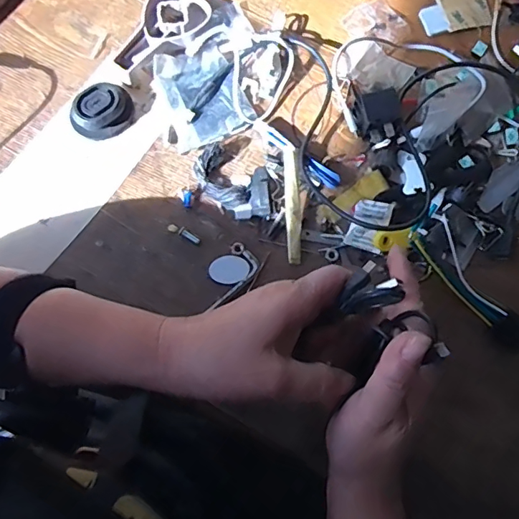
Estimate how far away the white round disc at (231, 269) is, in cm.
37.6
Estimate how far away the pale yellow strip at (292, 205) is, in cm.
38.3
